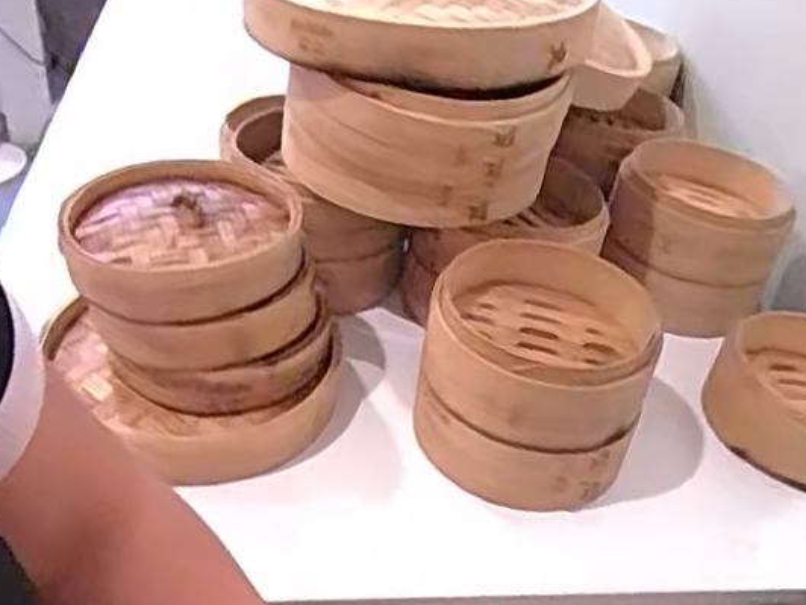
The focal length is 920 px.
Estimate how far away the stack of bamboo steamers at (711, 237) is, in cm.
77.8
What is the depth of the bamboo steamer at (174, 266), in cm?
59.5
